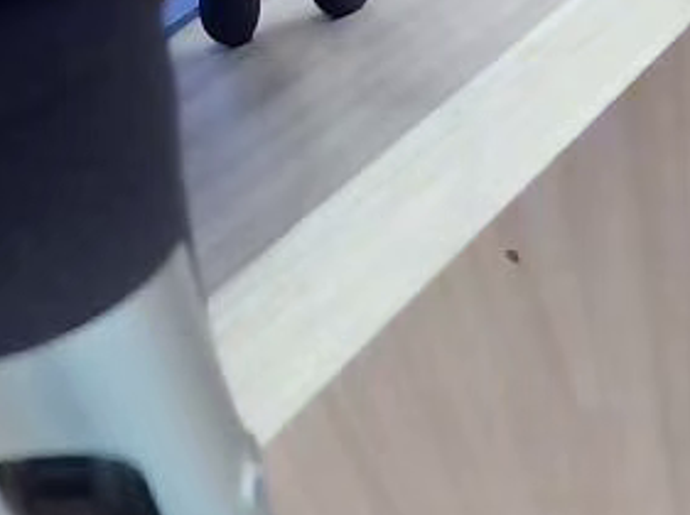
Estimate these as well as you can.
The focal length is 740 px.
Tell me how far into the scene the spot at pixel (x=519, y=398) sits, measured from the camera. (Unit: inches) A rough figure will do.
Roughly 9 inches.
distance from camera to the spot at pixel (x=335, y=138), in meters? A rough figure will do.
I'd say 0.10 meters.
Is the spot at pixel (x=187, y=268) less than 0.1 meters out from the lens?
yes
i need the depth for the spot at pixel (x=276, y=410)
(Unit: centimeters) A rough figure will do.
Around 8 centimeters.
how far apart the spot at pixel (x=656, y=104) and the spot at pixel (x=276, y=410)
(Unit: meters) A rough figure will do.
~0.11 meters
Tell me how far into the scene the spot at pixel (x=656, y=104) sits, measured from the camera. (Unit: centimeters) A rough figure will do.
16 centimeters, roughly.
